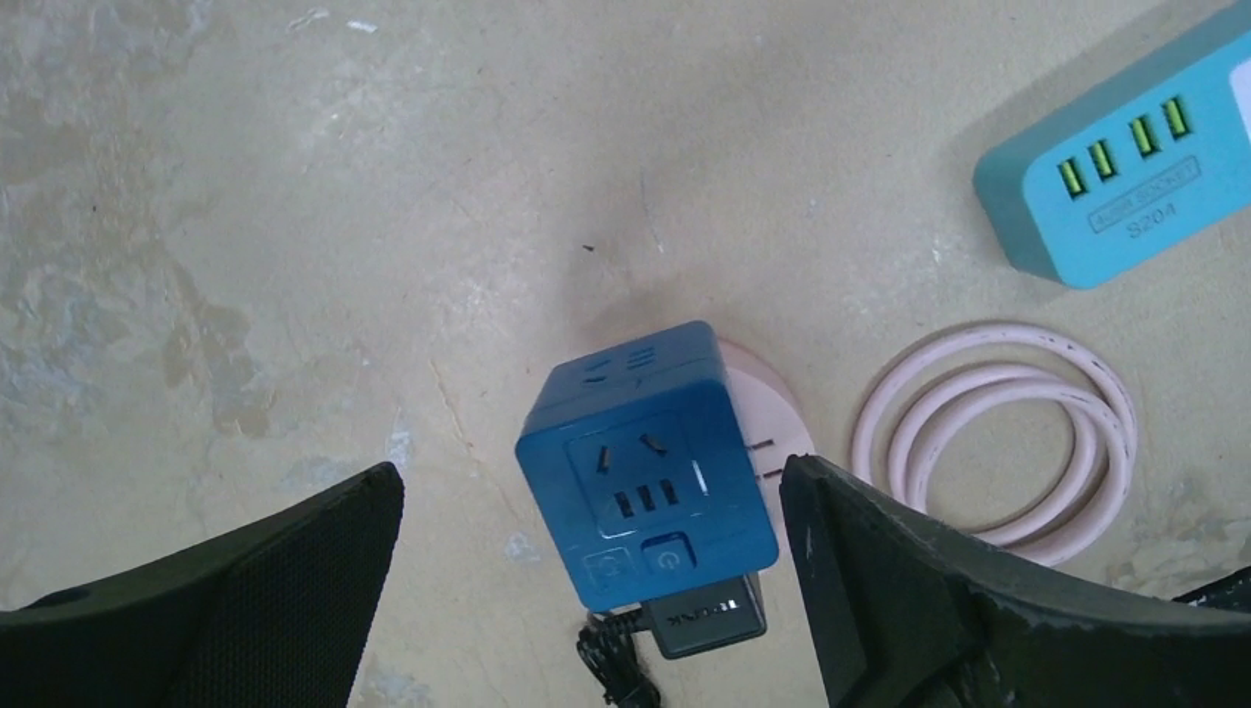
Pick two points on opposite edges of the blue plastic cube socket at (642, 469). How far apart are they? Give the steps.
Physical span ≈ 5.7 cm
Edge pixels: (537, 501), (742, 440)
Apparent span = √((742 − 537)² + (501 − 440)²) = 214 px
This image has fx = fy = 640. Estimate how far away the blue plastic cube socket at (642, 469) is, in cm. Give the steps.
Distance = focal length × physical span ÷ apparent span = 640 × 5.7 ÷ 214 = 17.0 cm
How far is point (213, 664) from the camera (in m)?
0.076
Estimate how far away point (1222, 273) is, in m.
0.229
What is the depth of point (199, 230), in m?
0.240
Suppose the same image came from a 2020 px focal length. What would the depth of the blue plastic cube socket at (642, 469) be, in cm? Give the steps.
Distance = focal length × physical span ÷ apparent span = 2020 × 5.7 ÷ 214 = 53.8 cm
